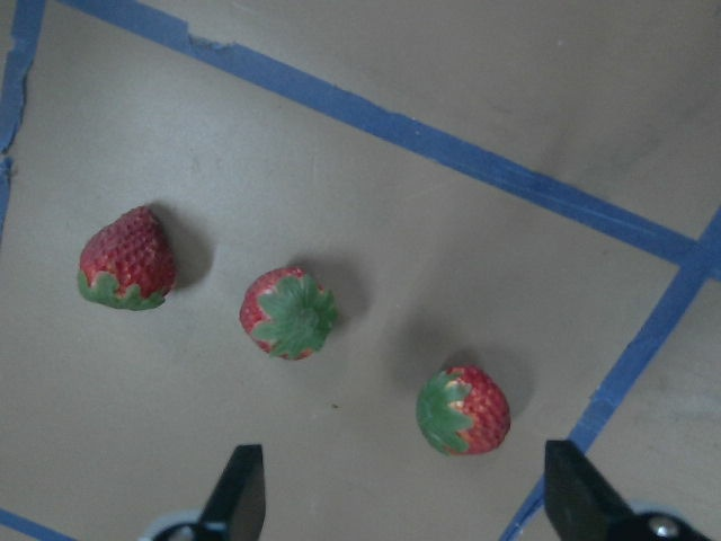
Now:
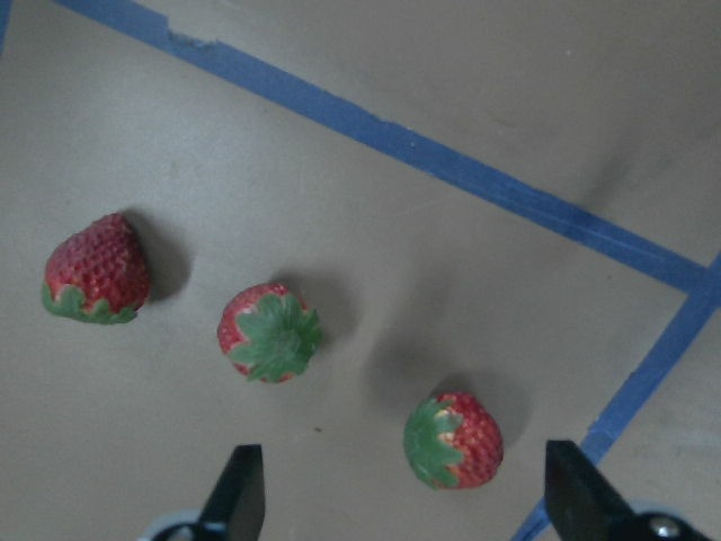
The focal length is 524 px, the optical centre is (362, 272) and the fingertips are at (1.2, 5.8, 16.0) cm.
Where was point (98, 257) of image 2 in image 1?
[129, 246]
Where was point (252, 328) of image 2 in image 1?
[274, 307]
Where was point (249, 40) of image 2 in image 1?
[263, 40]
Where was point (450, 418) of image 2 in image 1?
[459, 387]
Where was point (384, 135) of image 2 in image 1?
[391, 126]
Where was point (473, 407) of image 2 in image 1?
[481, 378]
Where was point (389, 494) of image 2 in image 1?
[403, 465]
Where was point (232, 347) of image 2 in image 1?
[255, 325]
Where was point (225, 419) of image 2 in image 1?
[248, 399]
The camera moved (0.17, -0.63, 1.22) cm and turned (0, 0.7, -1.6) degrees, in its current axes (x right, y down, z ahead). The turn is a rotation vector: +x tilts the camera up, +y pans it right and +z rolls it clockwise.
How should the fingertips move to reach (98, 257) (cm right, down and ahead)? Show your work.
In image 1: (129, 246)
Lens distortion: small
With the camera's turn undone = (129, 246) rotated by (0, -0.7, 1.6) degrees = (122, 239)
Parallax in x = 122 - 98 = 24 px
Pixels from centre = 122 - 362 = -240 px
Depth = (focal length · move right - pixels from centre · move ahead) / parallax = (524 · 0.17 - (-240) · 1.22) / 24 = (89.08 - (-292.8)) / 24 = 381.88 / 24 = 15.9 cm
Right of the camera = (x - centre x) · depth / focal length = (98 - 362) · 15.9 / 524 = -8.0 cm
Down from the camera = (y - centre y) · depth / focal length = (257 - 272) · 15.9 / 524 = -0.5 cm
Offset = (right, down, depth) - fingertips = (-8.0, -0.5, 15.9) - (1.2, 5.8, 16.0) = (-9.2, -6.3, -0.1) cm
Between the fingers? no
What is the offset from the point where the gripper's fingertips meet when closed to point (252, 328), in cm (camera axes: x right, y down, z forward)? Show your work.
In image 1: (274, 307)
Lens distortion: small
With the camera's turn undone = (274, 307) rotated by (0, -0.7, 1.6) degrees = (266, 305)
Parallax in y = 305 - 328 = -23 px
Pixels from centre = 305 - 272 = 33 px
Depth = (focal length · move down - pixels from centre · move ahead) / parallax = (524 · (-0.63) - 33 · 1.22) / (-23) = (-330.12 - 40.26) / (-23) = -370.38 / (-23) = 16.1 cm
Right of the camera = (x - centre x) · depth / focal length = (252 - 362) · 16.1 / 524 = -3.4 cm
Down from the camera = (y - centre y) · depth / focal length = (328 - 272) · 16.1 / 524 = 1.7 cm
Offset = (right, down, depth) - fingertips = (-3.4, 1.7, 16.1) - (1.2, 5.8, 16.0) = (-4.6, -4.1, 0.1) cm
Between the fingers? no
